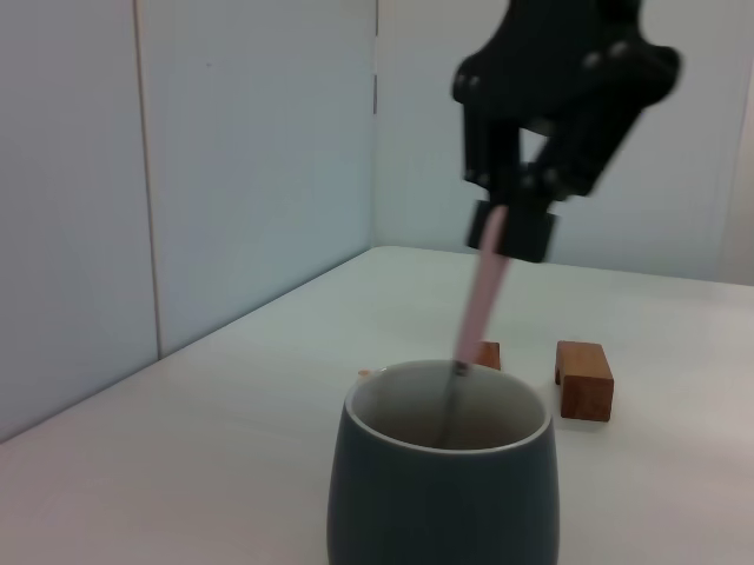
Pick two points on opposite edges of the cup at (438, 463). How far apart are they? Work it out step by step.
Actual size ≈ 8.0 cm
Endpoints: (333, 463), (555, 463)
Size in pixels = 555 − 333 = 222 px
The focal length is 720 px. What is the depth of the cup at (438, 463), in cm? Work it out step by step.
Depth = focal length × actual size / size in pixels = 720 × 8.0 / 222 = 25.9 cm
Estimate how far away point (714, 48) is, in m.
0.70
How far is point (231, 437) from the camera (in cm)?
42.7
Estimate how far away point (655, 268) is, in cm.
77.8
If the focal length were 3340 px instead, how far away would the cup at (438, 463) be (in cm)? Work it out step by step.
Depth = focal length × actual size / size in pixels = 3340 × 8.0 / 222 = 120.4 cm
